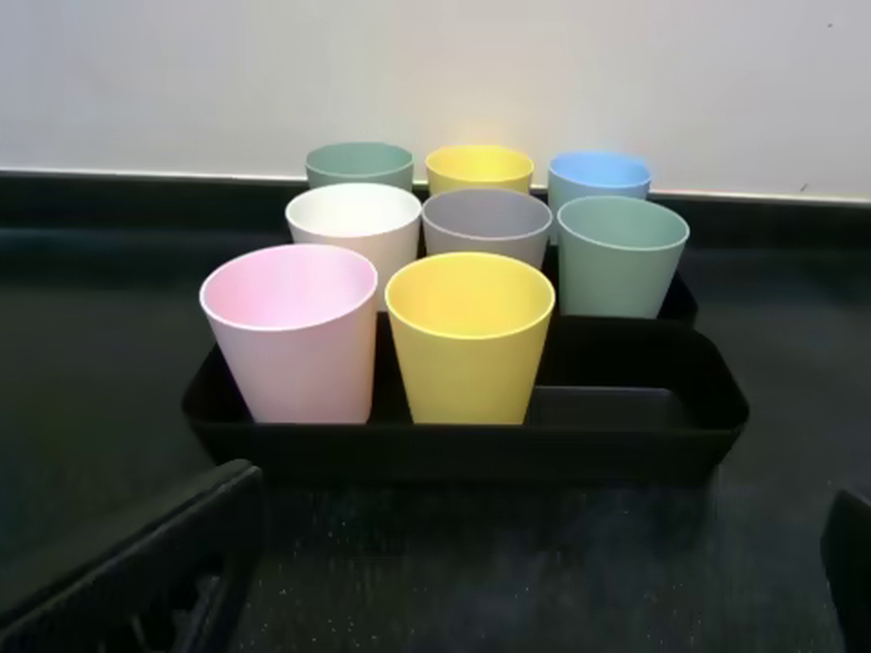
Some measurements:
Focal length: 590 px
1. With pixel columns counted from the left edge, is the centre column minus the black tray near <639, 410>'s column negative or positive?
Negative.
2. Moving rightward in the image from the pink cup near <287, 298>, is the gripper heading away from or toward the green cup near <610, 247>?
Toward.
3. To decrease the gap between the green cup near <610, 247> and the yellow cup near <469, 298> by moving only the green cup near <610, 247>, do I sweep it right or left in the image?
Left.
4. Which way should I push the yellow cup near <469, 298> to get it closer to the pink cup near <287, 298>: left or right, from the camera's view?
Left.
